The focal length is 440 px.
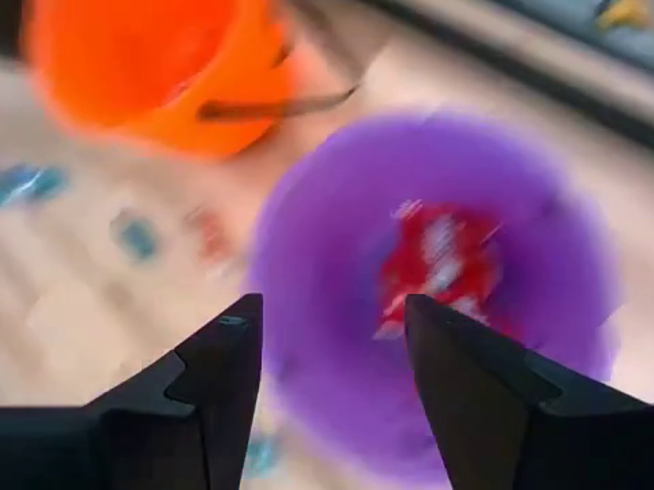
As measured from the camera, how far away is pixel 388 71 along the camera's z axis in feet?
1.191

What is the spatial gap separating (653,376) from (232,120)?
1.057 ft

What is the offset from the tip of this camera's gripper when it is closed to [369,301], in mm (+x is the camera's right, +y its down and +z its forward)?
(28, 26, 236)

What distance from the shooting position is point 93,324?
0.426m

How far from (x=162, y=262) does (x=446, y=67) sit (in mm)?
298

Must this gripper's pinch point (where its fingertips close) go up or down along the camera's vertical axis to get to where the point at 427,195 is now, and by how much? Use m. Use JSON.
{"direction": "up", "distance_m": 0.051}

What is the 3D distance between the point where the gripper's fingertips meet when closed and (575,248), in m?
0.151

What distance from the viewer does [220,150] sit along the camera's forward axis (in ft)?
1.162

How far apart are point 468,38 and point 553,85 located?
0.231 feet

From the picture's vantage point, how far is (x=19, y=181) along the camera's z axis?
0.472m

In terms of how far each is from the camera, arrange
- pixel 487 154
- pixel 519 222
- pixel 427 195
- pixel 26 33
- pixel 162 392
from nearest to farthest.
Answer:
pixel 162 392, pixel 487 154, pixel 519 222, pixel 427 195, pixel 26 33

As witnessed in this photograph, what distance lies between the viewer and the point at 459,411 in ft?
0.270

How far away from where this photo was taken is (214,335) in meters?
0.080

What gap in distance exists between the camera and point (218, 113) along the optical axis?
0.285m

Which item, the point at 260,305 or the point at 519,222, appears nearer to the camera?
the point at 260,305

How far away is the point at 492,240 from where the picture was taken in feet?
0.978

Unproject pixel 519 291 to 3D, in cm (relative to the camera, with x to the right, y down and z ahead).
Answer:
(12.3, 3.0, 29.0)

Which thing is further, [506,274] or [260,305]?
[506,274]

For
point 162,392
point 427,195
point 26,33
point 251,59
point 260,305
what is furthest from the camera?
point 26,33

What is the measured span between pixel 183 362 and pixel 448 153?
204mm

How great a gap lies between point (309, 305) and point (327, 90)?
19.0cm

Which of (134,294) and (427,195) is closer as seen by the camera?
(427,195)

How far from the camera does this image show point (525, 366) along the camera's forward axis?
0.071 meters

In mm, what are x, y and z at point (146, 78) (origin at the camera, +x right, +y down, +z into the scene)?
(-165, -153, 393)

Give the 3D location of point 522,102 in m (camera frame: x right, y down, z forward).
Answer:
(0.143, -0.105, 0.331)

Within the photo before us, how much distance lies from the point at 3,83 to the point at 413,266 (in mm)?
520

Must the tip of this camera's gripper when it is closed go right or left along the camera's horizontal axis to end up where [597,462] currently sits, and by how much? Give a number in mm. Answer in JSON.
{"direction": "right", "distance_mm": 26}
